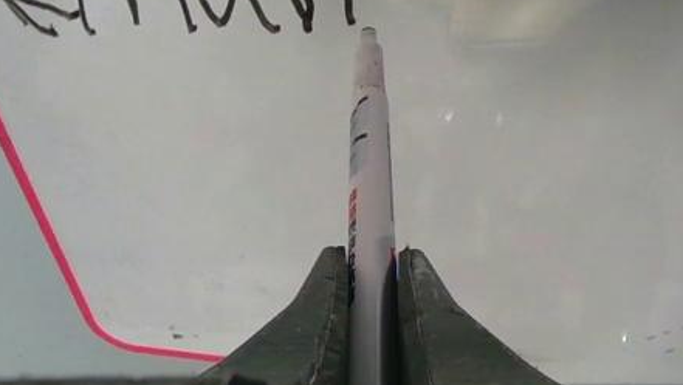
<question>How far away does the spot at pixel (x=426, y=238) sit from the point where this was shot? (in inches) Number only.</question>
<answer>11.3</answer>
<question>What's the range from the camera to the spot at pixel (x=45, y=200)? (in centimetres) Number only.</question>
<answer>31.5</answer>
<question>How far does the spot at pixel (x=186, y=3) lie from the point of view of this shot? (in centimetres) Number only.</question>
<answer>23.7</answer>
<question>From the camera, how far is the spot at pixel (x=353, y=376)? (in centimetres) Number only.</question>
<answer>10.8</answer>
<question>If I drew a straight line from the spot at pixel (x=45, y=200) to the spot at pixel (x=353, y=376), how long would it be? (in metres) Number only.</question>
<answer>0.250</answer>
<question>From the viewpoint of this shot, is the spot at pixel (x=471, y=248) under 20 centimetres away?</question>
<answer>No.</answer>
